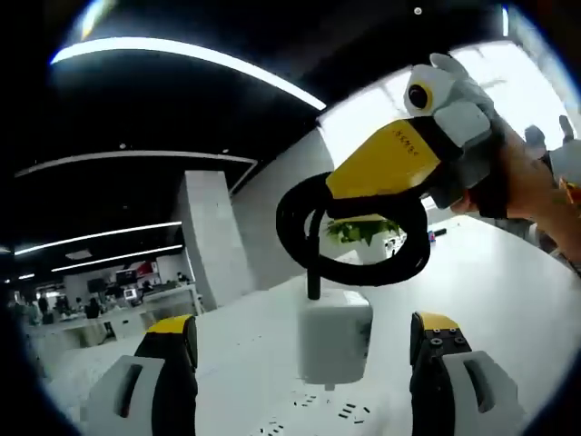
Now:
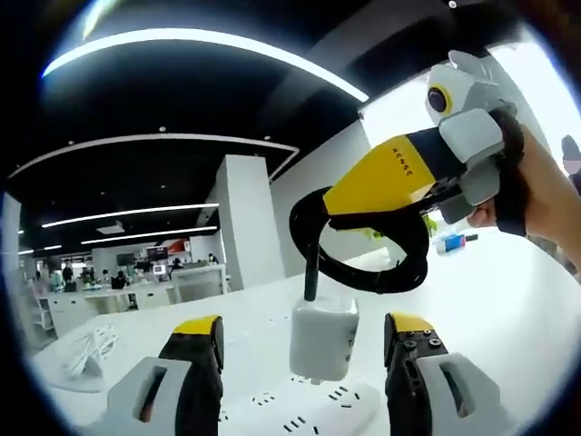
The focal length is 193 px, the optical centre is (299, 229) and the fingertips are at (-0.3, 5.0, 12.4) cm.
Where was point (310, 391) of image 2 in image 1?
[318, 413]
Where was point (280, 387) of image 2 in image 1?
[284, 413]
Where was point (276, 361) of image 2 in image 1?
[273, 380]
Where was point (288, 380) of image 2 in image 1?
[291, 404]
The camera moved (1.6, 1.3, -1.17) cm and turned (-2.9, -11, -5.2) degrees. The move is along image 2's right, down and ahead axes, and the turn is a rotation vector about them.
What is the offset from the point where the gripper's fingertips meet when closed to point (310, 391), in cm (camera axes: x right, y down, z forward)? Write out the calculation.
Match in image 1: (318, 413)
Lens distortion: too large to triangulate
Depth by eye: about 14.9 cm
Right of the camera: about 1.2 cm
Down from the camera: about 17.0 cm
Offset = (right, down, depth) - fingertips = (1.2, 17.0, 14.9) - (-0.3, 5.0, 12.4) = (1.5, 12.0, 2.5) cm
Would the fingertips close on that exact spot? no
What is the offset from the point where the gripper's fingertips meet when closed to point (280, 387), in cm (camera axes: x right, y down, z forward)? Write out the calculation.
Match in image 1: (284, 413)
Lens distortion: too large to triangulate
Depth by eye: about 16.3 cm
Right of the camera: about -2.2 cm
Down from the camera: about 17.7 cm
Offset = (right, down, depth) - fingertips = (-2.2, 17.7, 16.3) - (-0.3, 5.0, 12.4) = (-1.9, 12.7, 3.9) cm
Would the fingertips close on that exact spot? no
